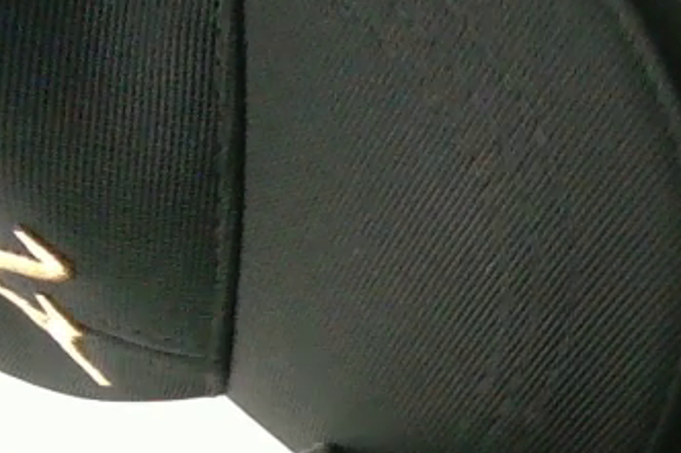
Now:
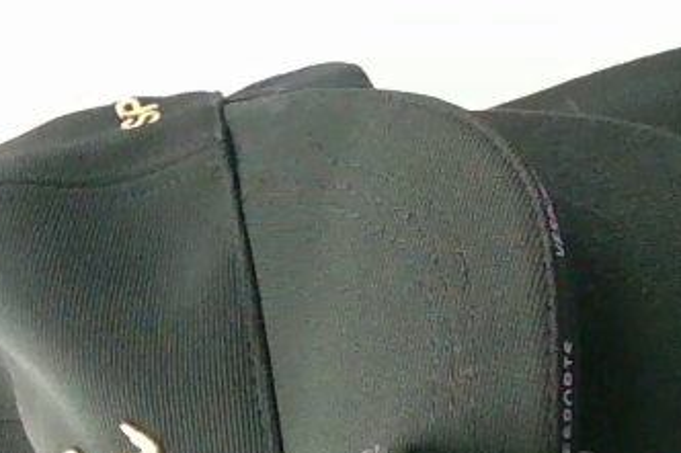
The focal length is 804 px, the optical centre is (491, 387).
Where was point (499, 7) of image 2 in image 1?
out of view
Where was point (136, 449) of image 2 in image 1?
moved
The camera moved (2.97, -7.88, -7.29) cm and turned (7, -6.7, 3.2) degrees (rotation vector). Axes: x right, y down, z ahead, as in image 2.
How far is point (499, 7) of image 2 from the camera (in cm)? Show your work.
Same point in image 1: out of view, so can't triangulate
Estimated depth ≈ 59.3 cm
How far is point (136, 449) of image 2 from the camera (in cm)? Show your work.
Same point in image 1: it moved, so can't triangulate
Estimated depth ≈ 19.0 cm
